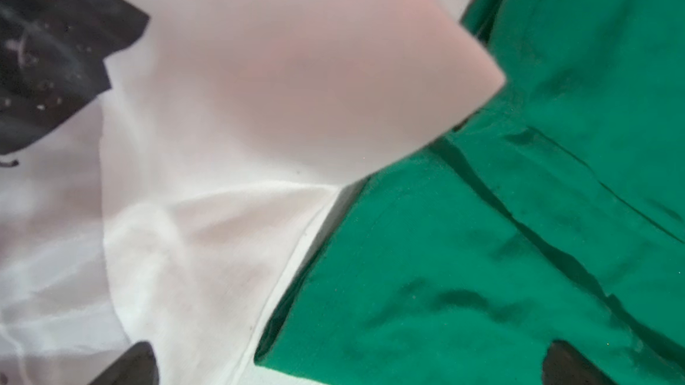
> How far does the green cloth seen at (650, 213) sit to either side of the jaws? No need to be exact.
Right: 6 inches
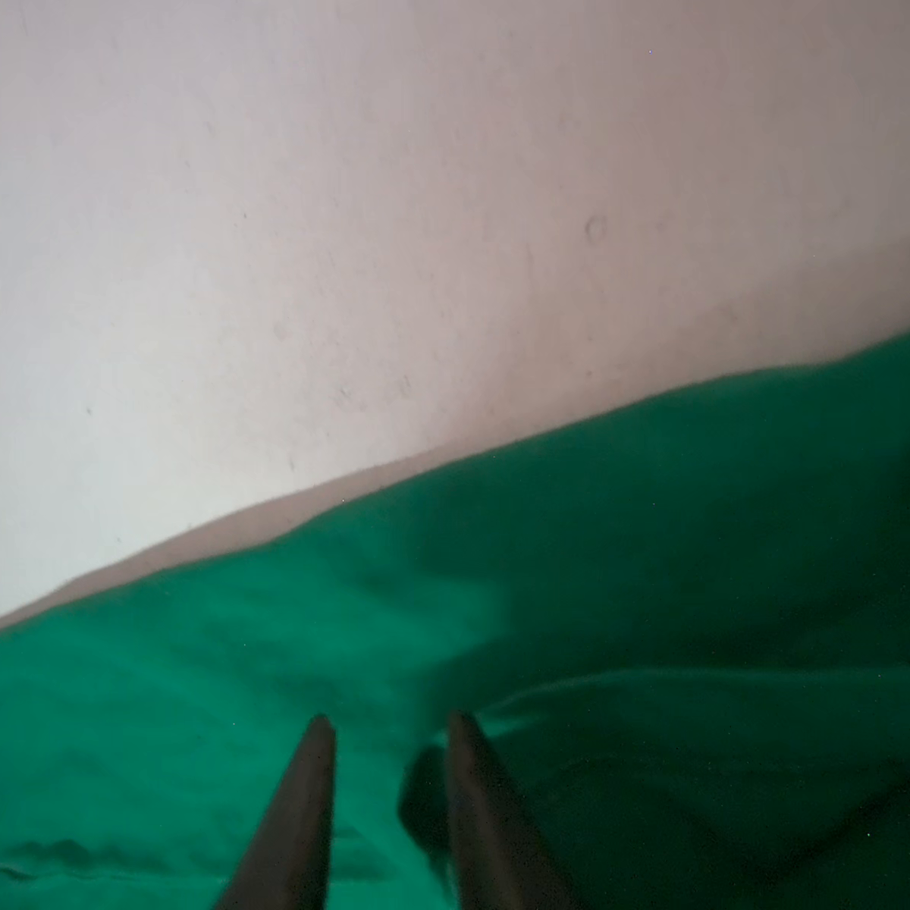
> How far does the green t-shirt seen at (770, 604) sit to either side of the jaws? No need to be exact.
Right: 3 inches
